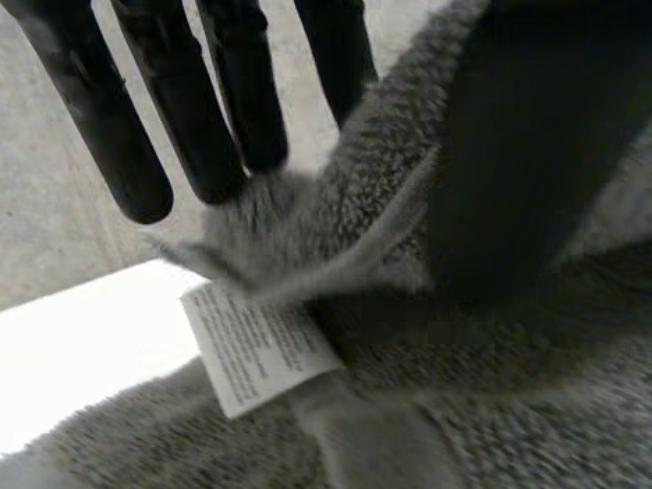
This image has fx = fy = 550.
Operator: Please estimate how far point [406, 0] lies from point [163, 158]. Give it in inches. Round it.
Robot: 15 inches
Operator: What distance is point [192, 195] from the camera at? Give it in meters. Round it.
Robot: 0.60 meters
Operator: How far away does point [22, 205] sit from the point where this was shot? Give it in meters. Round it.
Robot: 0.52 meters
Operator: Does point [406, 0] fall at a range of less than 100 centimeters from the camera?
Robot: yes
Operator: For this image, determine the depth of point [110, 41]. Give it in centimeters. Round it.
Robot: 55 centimeters
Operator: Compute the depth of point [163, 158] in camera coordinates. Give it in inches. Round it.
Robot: 23 inches
